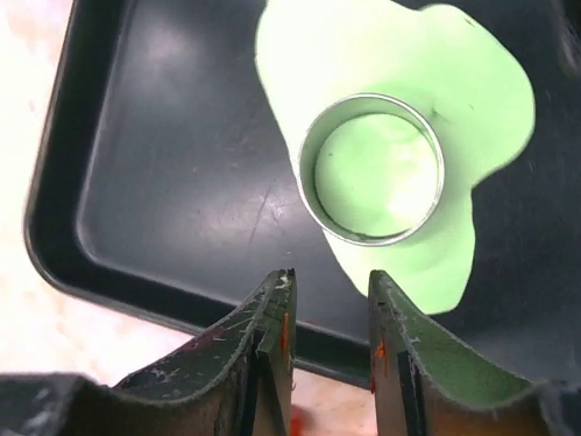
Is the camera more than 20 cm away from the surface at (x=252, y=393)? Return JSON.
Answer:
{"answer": false}
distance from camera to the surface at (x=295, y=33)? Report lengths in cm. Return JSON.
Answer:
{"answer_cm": 27.6}
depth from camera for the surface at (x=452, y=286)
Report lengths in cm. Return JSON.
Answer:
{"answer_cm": 25.3}
